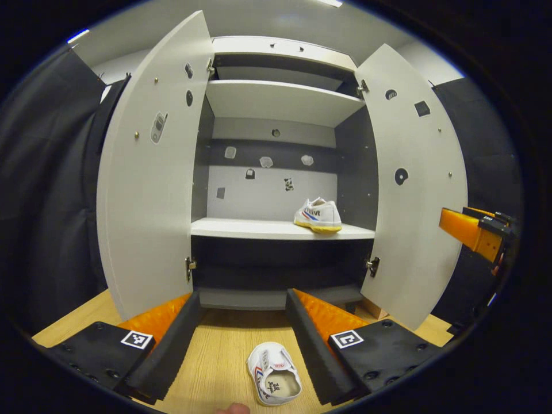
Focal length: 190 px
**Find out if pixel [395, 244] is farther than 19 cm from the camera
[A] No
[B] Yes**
B

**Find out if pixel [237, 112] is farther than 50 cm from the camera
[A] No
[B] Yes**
B

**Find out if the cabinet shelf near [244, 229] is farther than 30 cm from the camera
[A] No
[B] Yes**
B

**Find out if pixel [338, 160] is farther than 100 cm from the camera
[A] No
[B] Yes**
A

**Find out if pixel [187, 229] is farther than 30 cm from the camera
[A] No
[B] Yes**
B

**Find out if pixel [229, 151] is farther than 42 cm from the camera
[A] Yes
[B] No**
A

